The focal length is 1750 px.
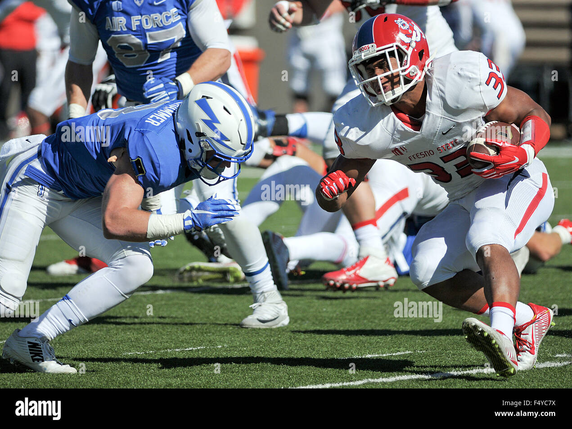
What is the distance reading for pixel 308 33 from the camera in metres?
29.4

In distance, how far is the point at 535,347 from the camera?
715cm

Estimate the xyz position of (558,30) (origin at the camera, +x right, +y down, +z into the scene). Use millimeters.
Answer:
(6077, -4108, 38971)

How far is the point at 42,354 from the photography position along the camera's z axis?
7.23 metres

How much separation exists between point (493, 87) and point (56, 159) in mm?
1963

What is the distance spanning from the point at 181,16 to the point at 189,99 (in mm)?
2339

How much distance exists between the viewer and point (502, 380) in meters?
6.73

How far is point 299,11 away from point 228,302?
6.60ft

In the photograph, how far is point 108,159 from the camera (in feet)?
23.5

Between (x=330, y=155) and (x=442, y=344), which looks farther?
(x=330, y=155)

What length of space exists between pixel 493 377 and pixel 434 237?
2.49ft

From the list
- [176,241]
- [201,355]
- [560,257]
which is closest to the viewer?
[201,355]

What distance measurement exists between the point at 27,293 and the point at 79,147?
12.4 feet

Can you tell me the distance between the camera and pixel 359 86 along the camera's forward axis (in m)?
7.15

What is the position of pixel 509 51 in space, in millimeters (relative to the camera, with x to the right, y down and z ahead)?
(3360, -2452, 26283)

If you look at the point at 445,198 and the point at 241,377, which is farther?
the point at 445,198

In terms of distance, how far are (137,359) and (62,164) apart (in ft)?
3.02

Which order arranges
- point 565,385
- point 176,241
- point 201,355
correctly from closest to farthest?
1. point 565,385
2. point 201,355
3. point 176,241

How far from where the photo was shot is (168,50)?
9804 millimetres

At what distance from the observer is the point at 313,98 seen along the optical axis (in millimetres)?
37906

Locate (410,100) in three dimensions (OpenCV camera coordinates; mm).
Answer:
(510, -467, 7164)

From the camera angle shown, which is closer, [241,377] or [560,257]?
[241,377]

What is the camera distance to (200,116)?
7172 mm
